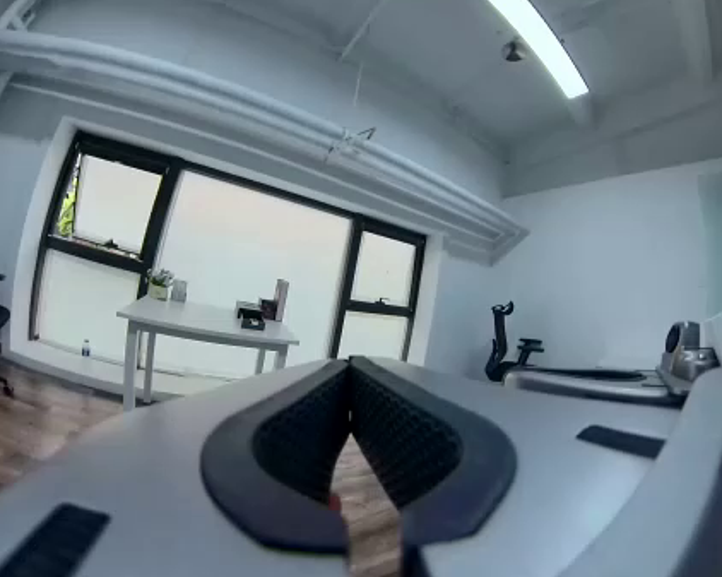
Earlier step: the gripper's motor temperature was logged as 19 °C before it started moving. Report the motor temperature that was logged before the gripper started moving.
The logged motor temperature was 19 °C.
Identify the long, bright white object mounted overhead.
It is a ceiling light.
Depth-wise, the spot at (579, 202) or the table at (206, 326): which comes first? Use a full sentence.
Of the spot at (579, 202) and the table at (206, 326), the lower depth value goes to the table at (206, 326).
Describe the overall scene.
The view looks past a gripper with dark fingers into a room with white walls, exposed pipes and wood-look flooring. A white table holding a potted plant and some small items stands in front of large dark-framed windows. A black office chair is visible to the right.
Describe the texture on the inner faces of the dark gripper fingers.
The inner faces are covered in a small, repeating raised or dimpled pattern.
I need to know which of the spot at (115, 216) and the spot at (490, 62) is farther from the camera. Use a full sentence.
Between the spot at (115, 216) and the spot at (490, 62), the more distant from the lens is the spot at (490, 62).
